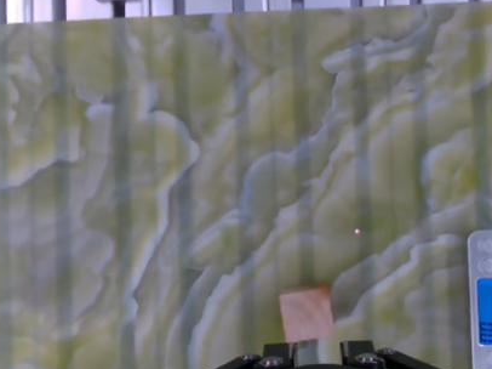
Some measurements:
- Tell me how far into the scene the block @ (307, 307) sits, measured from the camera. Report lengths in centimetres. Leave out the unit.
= 33.5
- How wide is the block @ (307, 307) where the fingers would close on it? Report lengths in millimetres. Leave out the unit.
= 30
